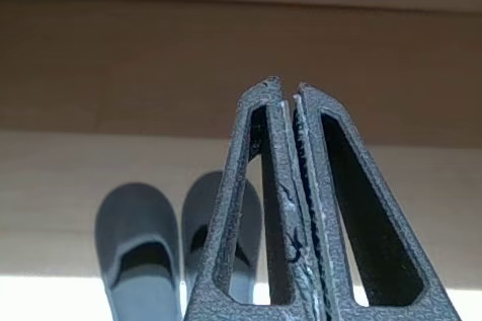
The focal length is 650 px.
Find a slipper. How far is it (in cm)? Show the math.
Position in the image: (139, 254)
Edge pixels: (104, 279), (178, 272)
Span in the image = √((178 - 104)² + (279 - 272)²) = 74 px
Actual span ≈ 9.5 cm
Depth = focal length × actual span / span in the image = 650 × 9.5 / 74 = 83.4 cm
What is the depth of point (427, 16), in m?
1.300
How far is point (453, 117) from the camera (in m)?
1.090
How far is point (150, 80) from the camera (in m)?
1.127
